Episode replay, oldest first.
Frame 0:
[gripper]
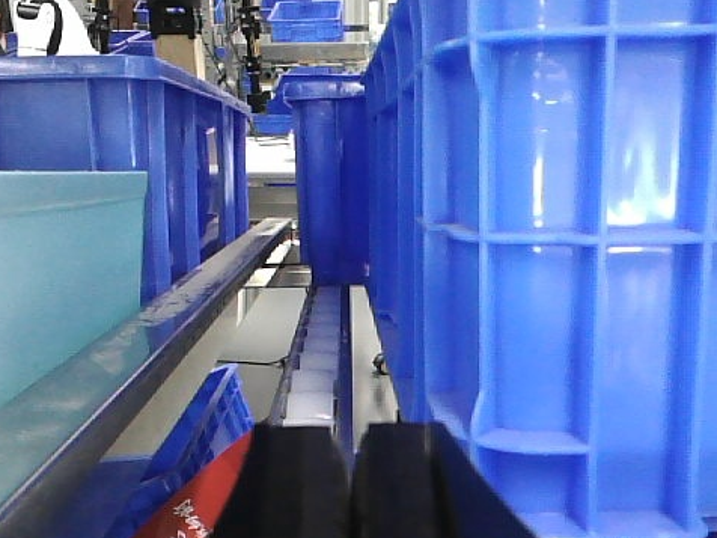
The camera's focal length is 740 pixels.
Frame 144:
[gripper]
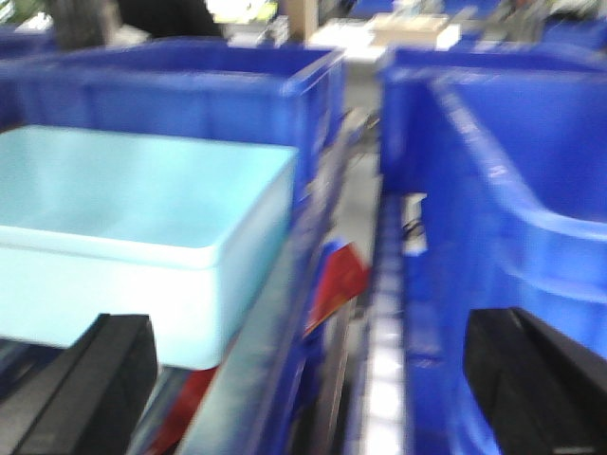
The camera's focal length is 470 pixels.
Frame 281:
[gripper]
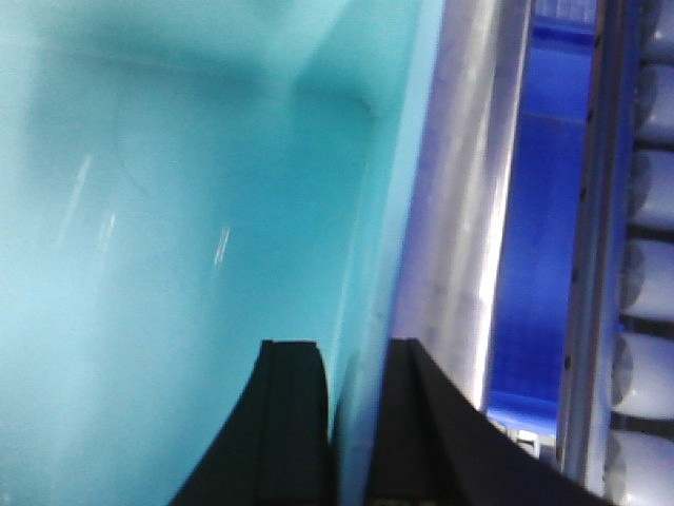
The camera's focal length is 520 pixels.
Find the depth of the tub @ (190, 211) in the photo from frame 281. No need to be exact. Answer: 8 inches
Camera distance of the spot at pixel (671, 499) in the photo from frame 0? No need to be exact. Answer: 9 inches
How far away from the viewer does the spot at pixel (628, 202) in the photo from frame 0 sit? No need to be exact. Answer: 8 inches
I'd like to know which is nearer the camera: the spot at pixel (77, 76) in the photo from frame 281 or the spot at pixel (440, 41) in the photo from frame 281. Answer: The spot at pixel (77, 76) in the photo from frame 281
